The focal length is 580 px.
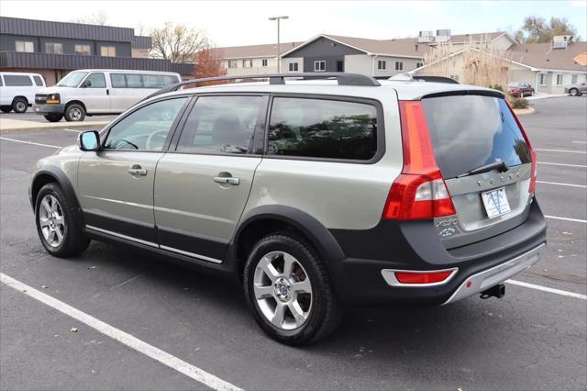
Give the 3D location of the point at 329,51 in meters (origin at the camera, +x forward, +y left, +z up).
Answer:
(63.16, -3.93, 15.56)

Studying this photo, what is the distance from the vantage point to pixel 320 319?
359cm

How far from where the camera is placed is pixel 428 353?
12.3 ft

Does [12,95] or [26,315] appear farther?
[12,95]

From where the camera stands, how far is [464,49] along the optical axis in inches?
1304

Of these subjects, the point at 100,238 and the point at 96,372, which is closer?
the point at 96,372

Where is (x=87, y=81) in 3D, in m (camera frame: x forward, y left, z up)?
(21.91, 7.74, 4.29)

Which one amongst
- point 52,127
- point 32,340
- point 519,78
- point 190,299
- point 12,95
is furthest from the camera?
point 519,78

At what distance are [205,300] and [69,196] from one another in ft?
5.76

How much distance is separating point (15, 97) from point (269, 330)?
2953 centimetres

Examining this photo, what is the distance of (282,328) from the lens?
3820mm

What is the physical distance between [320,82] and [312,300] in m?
1.47

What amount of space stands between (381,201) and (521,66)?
69356 mm

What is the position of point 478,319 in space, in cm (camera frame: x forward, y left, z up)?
(429, -136, -92)

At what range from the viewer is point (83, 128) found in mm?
20672

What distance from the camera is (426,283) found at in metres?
3.24

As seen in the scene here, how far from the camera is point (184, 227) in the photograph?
434 centimetres

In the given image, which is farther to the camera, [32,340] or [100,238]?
[100,238]

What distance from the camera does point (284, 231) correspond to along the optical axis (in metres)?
3.72

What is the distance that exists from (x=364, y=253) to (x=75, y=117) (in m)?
21.2

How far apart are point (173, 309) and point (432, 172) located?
7.46 ft

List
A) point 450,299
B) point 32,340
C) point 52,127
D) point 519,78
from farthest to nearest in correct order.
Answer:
point 519,78 → point 52,127 → point 32,340 → point 450,299

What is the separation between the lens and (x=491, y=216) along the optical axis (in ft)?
12.0
